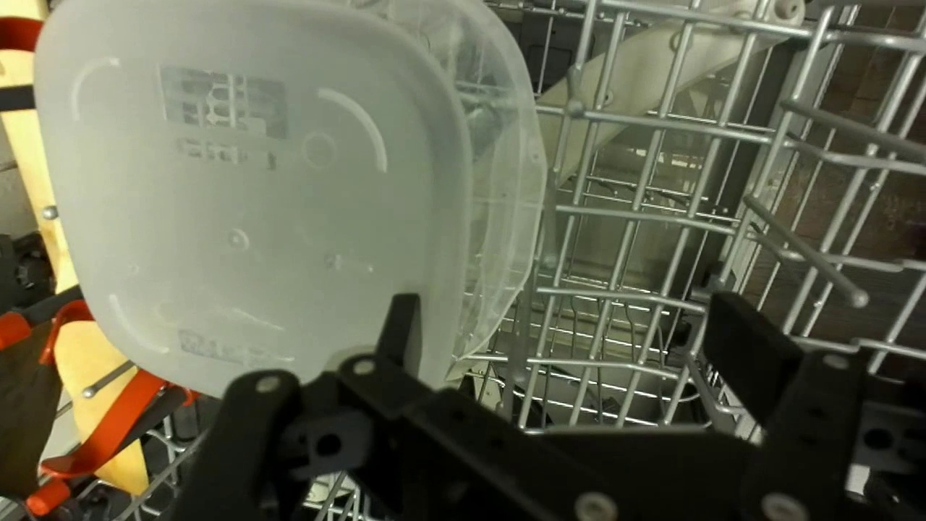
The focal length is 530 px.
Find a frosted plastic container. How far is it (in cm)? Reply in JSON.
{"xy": [287, 150], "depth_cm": 15.4}
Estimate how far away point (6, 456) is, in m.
0.296
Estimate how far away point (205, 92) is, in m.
0.151
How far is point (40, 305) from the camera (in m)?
0.213
